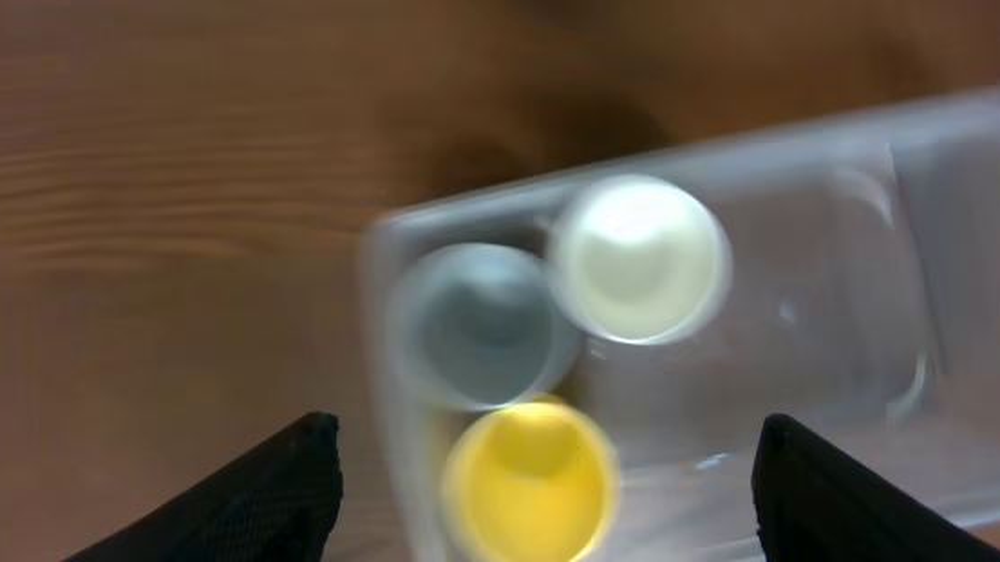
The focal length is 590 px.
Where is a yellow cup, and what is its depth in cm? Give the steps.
Pixel: (530, 468)
Edge pixels: (443, 481), (617, 481)
Span in the image = 617 - 443 = 174 px
True span ≈ 8.3 cm
Depth = focal length * true span / span in the image = 590 * 8.3 / 174 = 28.1 cm
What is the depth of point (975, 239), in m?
0.375
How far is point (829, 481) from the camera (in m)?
0.071
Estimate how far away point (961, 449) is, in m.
0.366
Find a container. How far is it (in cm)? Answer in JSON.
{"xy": [908, 326], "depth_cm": 37.0}
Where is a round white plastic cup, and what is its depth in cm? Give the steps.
Pixel: (639, 246)
Edge pixels: (639, 176), (639, 344)
Span in the image = 344 - 176 = 168 px
True span ≈ 8.1 cm
Depth = focal length * true span / span in the image = 590 * 8.1 / 168 = 28.4 cm
